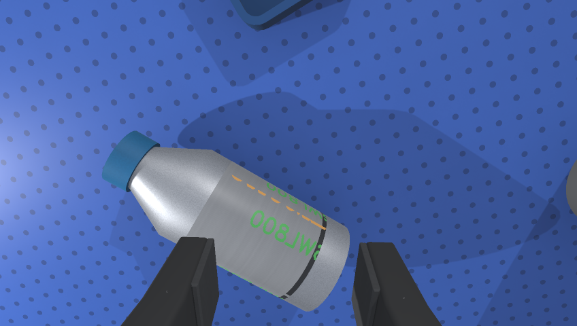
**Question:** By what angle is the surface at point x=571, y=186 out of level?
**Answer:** Approx. 81 deg.

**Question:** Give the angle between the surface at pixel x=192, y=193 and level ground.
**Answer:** Approx. 26 deg.

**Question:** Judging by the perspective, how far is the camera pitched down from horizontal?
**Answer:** Approx. 74 deg.

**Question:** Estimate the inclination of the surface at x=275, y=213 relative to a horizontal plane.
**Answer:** Approx. 53 deg.

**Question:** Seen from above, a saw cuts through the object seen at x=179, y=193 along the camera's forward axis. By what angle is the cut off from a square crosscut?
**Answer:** Approx. 31 deg.

